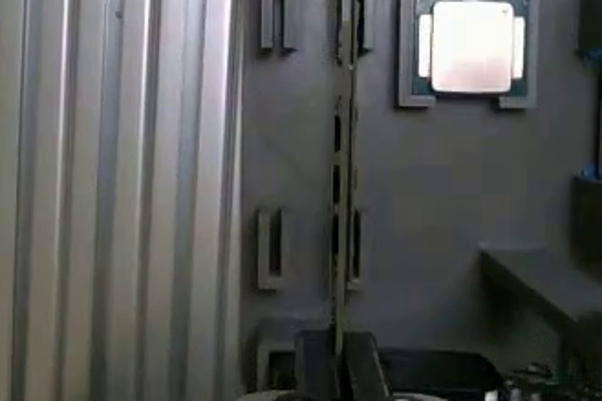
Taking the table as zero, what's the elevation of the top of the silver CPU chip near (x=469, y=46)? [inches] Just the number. 0.9
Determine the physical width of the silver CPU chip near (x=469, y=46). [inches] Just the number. 1.8
